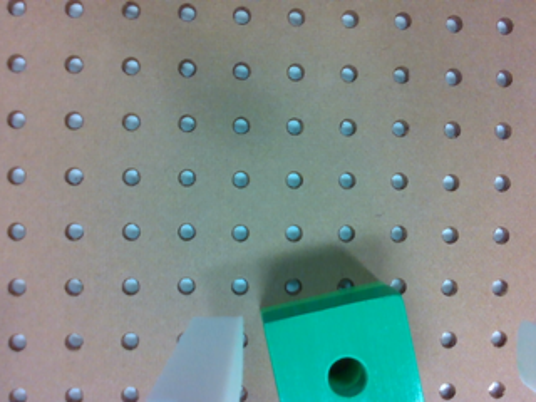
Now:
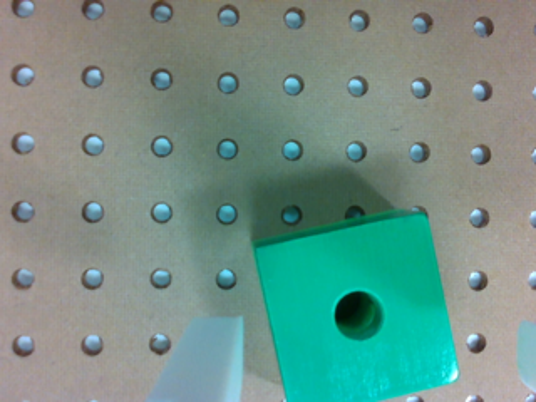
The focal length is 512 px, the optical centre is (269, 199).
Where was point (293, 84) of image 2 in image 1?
[294, 178]
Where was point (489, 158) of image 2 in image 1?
[457, 238]
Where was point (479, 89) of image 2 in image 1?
[449, 180]
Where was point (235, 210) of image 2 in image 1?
[246, 282]
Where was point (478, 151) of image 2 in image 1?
[448, 231]
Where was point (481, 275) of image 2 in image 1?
[451, 334]
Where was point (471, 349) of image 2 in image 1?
[443, 396]
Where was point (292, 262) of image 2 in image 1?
[293, 334]
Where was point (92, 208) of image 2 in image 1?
[130, 283]
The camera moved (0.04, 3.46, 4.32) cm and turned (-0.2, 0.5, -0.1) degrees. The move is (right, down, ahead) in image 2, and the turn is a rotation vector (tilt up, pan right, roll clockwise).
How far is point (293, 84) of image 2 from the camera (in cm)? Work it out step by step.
Match in image 1: (294, 178)
Lens distortion: small
With the camera's turn undone = (294, 178) rotated by (0.2, -0.5, 0.1) degrees = (290, 176)
Parallax in y = 176 - 84 = 92 px
Pixels from centre = 176 - 199 = -23 px
Depth = (focal length * move down - pixels from centre * move ahead) / parallax = (512 * 3.46 - (-23) * 4.32) / 92 = (1771.52 - (-99.36)) / 92 = 1870.88 / 92 = 20.3 cm
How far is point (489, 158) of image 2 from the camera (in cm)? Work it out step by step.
Match in image 1: (457, 238)
Lens distortion: small
With the camera's turn undone = (457, 238) rotated by (0.2, -0.5, 0.1) degrees = (452, 236)
Parallax in y = 236 - 158 = 78 px
Pixels from centre = 236 - 199 = 37 px
Depth = (focal length * move down - pixels from centre * move ahead) / parallax = (512 * 3.46 - 37 * 4.32) / 78 = (1771.52 - 159.84) / 78 = 1611.68 / 78 = 20.7 cm
